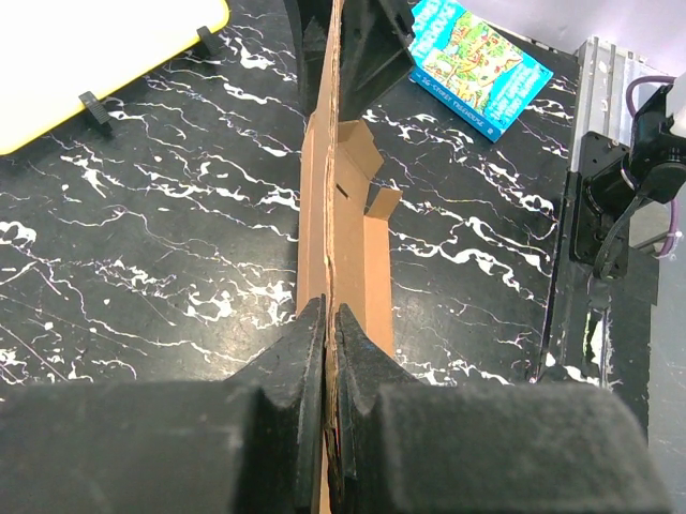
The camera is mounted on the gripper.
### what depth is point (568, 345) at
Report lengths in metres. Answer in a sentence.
The distance between the lens and point (568, 345) is 0.445 metres.

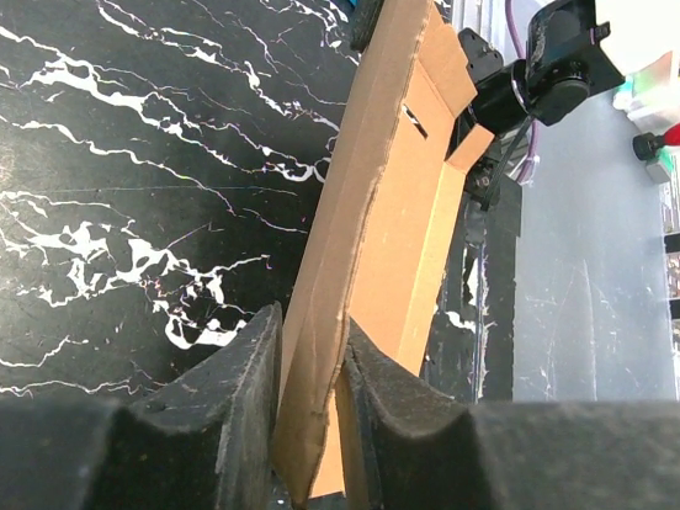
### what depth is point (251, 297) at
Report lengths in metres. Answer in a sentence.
The distance between the lens and point (251, 297) is 0.326 metres.

